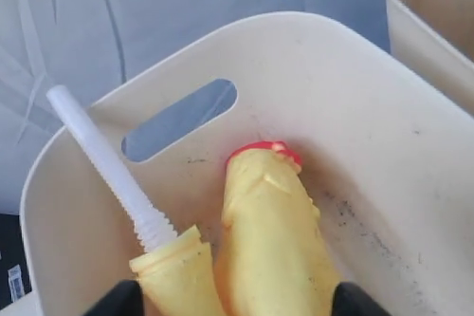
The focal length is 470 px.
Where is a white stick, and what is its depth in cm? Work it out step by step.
Position in the image: (107, 163)
Opposite edges: (60, 85), (163, 244)
Span in the image = sqrt((163 - 60)^2 + (244 - 85)^2) = 189 px
Real span ≈ 9.6 cm
Depth = focal length * real span / span in the image = 470 * 9.6 / 189 = 23.9 cm
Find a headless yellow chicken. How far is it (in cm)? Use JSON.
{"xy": [273, 239], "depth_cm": 24.2}
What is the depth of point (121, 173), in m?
0.23
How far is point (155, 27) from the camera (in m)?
0.41
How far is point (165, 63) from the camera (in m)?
0.25
